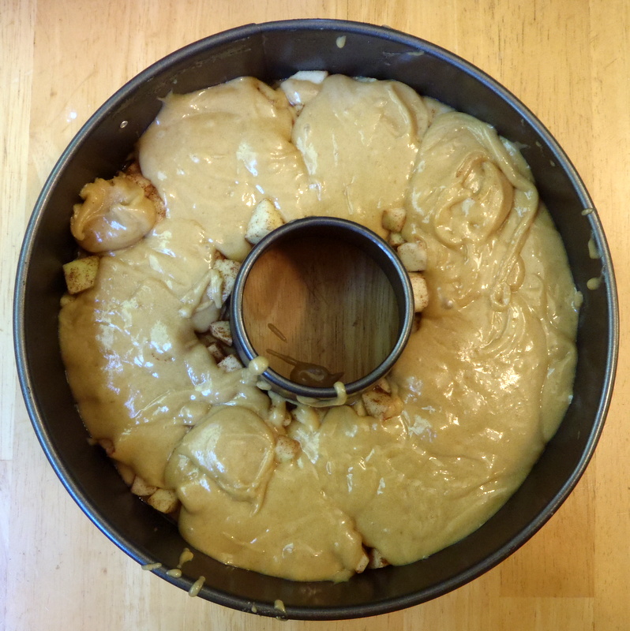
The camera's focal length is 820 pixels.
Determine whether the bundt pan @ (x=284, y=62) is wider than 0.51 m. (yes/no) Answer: no
